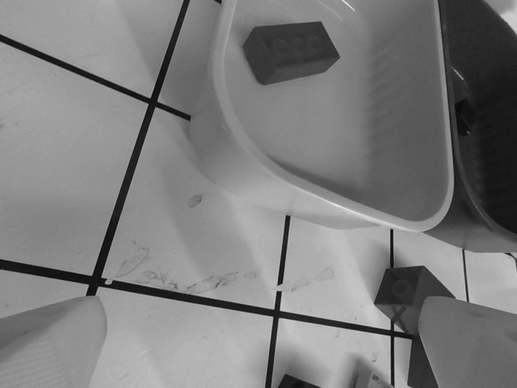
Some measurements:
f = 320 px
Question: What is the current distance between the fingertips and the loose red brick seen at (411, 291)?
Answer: 15.5 centimetres

